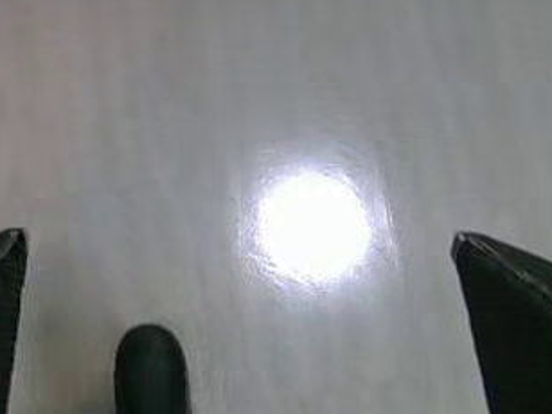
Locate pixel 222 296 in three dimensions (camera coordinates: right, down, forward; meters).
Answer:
(-0.052, 0.082, 0.695)

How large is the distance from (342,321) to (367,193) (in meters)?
0.122

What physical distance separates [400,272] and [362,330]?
64 mm

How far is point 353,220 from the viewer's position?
0.712m

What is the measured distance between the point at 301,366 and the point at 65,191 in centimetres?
27.7

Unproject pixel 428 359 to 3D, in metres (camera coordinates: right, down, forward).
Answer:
(0.138, 0.137, 0.704)

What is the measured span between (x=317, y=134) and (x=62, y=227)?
0.863ft

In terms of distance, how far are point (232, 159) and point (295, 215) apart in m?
0.080

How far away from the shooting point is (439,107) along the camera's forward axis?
0.728 m

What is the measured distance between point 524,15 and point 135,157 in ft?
1.336

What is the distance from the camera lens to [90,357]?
2.236ft

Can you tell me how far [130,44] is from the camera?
0.711 metres

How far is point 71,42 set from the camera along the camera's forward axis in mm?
708

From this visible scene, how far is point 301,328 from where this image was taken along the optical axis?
698 millimetres

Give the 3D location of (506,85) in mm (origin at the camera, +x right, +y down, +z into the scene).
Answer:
(221, -120, 735)

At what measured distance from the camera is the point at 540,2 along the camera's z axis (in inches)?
29.50

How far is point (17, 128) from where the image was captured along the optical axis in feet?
2.286

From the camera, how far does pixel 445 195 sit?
72.0 centimetres
